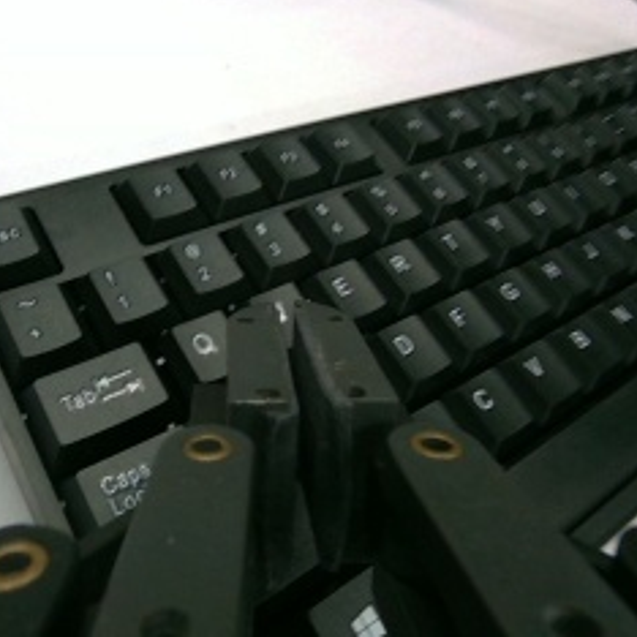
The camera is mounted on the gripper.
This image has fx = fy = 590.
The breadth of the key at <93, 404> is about 25 mm.
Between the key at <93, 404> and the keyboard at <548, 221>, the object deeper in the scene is the keyboard.
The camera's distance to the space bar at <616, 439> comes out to 135 mm.
